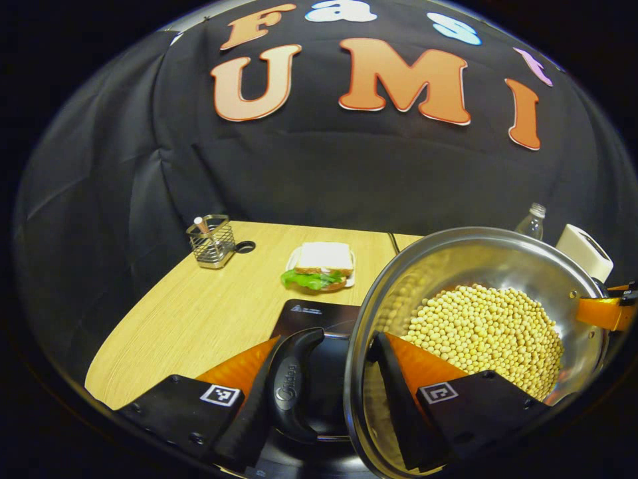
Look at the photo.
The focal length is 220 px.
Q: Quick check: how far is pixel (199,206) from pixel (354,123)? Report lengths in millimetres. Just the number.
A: 610
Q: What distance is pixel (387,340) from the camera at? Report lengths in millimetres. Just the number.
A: 115
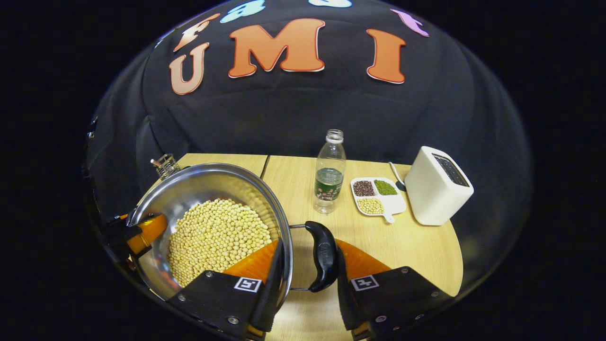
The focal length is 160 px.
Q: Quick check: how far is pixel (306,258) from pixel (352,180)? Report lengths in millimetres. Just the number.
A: 300
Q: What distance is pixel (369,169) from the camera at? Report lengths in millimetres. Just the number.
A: 544
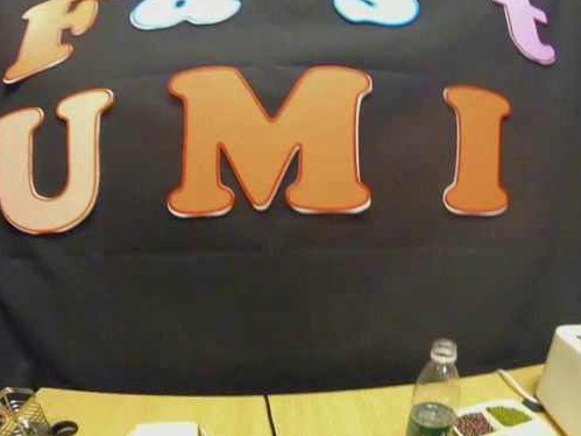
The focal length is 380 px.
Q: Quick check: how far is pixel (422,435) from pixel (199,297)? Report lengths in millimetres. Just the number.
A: 452
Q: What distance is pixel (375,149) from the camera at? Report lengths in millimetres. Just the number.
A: 626
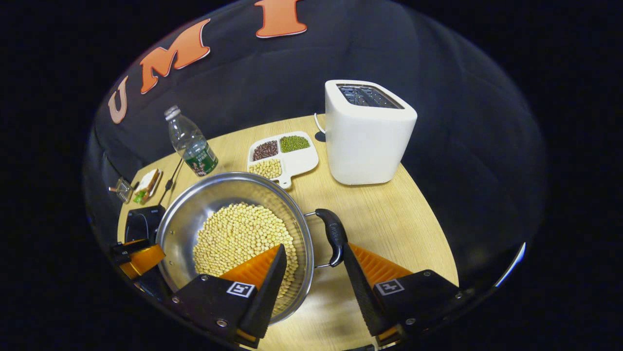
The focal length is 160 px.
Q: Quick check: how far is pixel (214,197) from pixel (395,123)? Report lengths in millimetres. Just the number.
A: 303
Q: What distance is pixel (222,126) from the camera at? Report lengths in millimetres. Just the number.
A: 500
